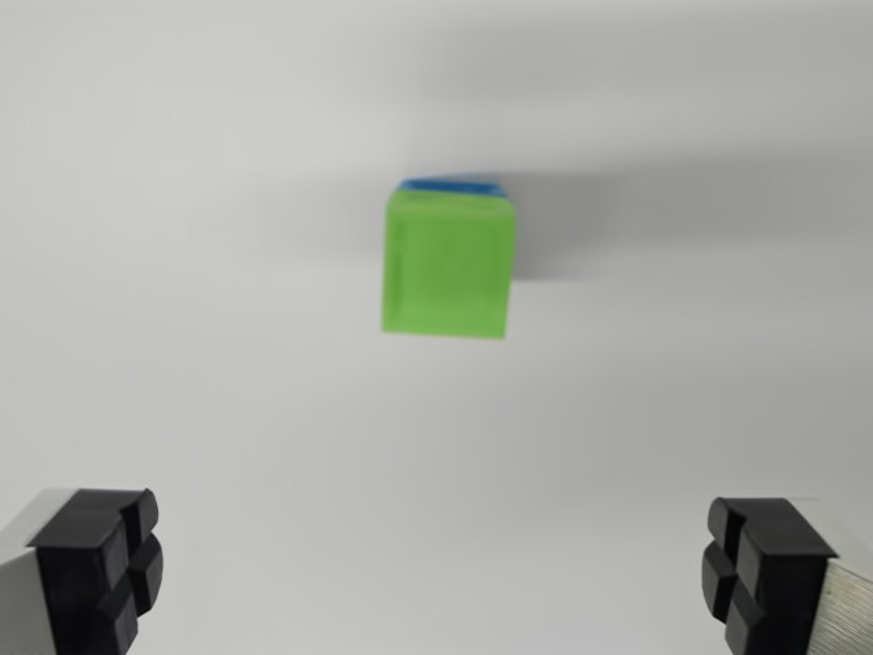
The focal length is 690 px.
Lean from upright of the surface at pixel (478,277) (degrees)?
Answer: 89°
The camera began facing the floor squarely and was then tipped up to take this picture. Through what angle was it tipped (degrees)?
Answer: 17°
